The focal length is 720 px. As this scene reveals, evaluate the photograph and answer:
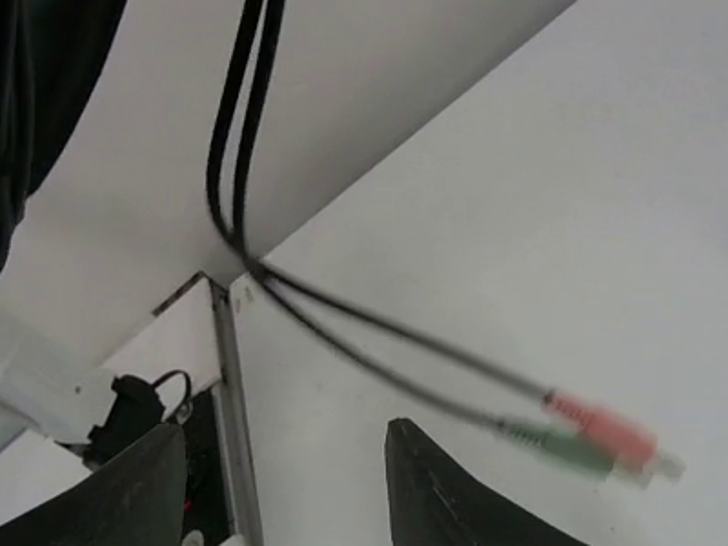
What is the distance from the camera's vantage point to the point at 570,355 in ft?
1.678

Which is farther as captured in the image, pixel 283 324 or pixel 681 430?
pixel 283 324

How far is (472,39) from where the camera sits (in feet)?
2.850

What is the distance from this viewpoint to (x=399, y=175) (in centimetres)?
77.9

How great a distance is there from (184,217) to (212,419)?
291mm

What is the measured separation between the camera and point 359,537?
52.7 cm

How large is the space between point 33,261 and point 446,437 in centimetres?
59.6

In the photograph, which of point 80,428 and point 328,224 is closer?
point 80,428

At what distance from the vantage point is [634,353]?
48.2cm

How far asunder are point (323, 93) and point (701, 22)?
0.396 metres

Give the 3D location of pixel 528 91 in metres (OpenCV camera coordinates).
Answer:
(0.157, -0.172, 0.722)

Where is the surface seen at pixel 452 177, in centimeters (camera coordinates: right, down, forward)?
(8.4, -9.1, 71.9)

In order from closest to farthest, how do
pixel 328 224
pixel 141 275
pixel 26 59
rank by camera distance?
pixel 26 59 → pixel 328 224 → pixel 141 275

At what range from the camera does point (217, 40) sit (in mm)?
792

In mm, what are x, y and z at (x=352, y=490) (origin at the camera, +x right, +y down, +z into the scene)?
(-9, 172, 558)

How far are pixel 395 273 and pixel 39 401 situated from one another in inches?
13.17

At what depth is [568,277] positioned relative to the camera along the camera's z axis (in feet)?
1.817

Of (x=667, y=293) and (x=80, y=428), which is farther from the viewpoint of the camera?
(x=80, y=428)

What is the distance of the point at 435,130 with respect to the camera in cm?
78.5

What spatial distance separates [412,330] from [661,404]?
229 mm

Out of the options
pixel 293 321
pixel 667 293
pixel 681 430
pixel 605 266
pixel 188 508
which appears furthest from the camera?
pixel 293 321

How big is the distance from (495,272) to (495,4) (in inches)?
15.49

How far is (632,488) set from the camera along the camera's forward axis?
0.428 meters
